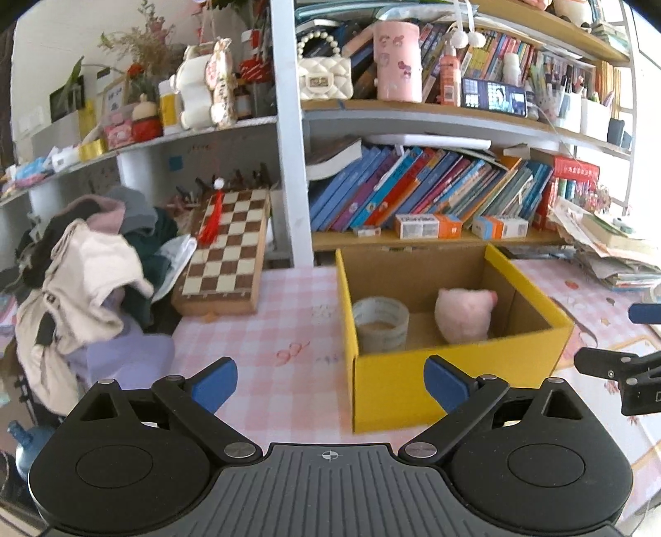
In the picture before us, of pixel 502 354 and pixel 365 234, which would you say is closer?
pixel 502 354

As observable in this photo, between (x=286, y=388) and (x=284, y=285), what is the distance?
252 mm

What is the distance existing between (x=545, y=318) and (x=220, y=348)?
1.426ft

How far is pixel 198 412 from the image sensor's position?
0.237ft

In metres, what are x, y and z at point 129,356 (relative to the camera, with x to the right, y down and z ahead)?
(-0.263, 0.092, 0.331)

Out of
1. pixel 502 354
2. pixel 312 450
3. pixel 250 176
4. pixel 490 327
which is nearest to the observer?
pixel 312 450

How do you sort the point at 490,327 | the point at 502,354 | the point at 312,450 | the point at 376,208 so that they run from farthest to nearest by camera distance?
the point at 376,208 > the point at 490,327 > the point at 502,354 > the point at 312,450

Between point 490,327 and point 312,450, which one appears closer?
point 312,450

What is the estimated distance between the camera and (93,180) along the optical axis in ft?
2.497

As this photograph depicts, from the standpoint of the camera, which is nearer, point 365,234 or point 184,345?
point 184,345

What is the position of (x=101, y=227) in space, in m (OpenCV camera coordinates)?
(-0.407, -0.102, 0.427)

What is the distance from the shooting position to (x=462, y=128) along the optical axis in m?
0.706

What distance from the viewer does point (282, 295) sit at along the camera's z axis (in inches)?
21.51

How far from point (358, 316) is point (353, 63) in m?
0.491

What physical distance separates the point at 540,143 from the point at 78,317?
1191 mm

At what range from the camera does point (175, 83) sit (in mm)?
381

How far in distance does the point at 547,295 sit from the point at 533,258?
7.33 inches

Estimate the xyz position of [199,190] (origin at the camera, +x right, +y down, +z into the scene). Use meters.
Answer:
(-0.349, -0.250, 0.735)

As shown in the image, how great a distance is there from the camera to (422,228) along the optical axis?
2.080 feet

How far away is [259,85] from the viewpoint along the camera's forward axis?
0.557m

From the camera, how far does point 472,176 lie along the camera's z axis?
631 millimetres

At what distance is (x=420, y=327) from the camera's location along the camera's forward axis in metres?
0.445

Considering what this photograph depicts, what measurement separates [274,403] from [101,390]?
28.8 cm
